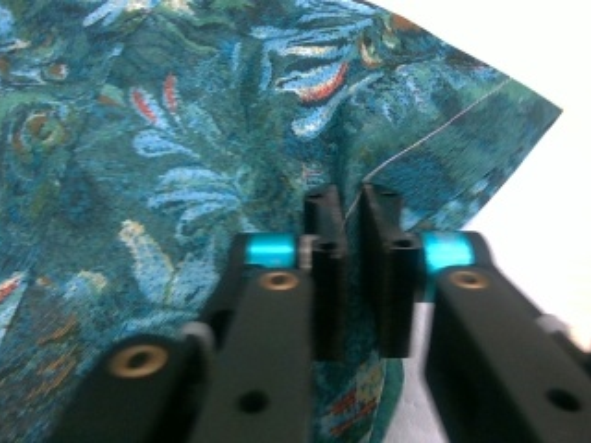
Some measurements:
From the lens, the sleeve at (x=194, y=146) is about 5.1 in away.
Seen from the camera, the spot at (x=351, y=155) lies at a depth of 4.3 in.
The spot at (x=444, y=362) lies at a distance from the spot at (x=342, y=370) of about 1.0 in.
